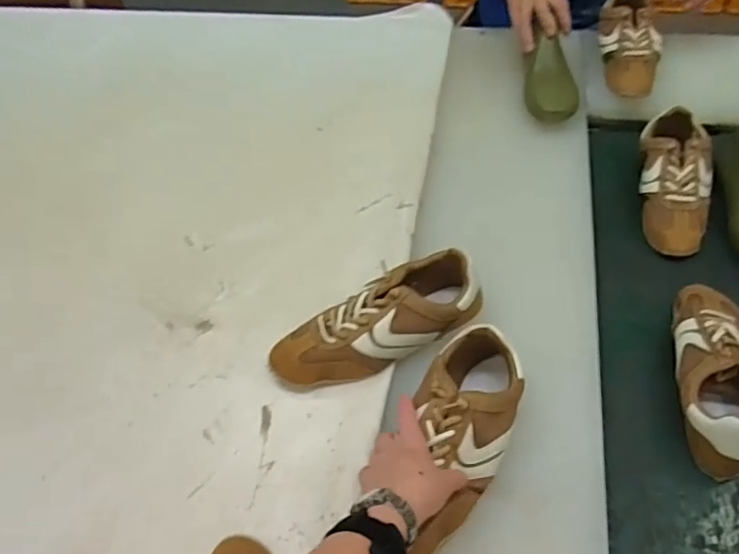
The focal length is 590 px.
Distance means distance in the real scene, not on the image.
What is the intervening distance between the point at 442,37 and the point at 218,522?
960mm

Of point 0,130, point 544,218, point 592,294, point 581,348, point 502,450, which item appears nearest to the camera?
point 502,450

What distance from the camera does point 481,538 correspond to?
530 mm

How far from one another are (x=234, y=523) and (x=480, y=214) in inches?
21.71

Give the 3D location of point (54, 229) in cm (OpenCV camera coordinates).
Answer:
(-40.9, -5.7, 79.5)

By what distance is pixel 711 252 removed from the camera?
0.816 m

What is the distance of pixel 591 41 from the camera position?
1171 millimetres

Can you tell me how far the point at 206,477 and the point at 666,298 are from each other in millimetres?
617

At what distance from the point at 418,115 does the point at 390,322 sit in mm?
520

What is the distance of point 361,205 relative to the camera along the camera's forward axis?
0.896 metres

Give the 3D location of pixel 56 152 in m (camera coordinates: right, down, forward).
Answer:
(-0.455, -0.176, 0.908)

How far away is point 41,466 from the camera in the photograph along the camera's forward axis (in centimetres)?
61.2

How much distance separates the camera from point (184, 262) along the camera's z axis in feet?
2.670

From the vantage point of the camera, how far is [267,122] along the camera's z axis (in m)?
1.054

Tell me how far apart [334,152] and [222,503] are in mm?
626

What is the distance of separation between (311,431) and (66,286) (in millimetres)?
364

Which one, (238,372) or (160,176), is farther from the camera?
(160,176)

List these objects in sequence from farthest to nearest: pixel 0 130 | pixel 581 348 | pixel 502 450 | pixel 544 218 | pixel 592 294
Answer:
pixel 0 130 > pixel 544 218 > pixel 592 294 > pixel 581 348 > pixel 502 450

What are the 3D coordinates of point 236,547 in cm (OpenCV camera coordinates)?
(-12.4, 25.2, 52.7)

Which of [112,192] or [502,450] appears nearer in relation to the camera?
[502,450]

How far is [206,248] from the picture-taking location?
2.773 feet

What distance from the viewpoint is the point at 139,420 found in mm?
659

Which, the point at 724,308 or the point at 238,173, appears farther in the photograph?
the point at 238,173
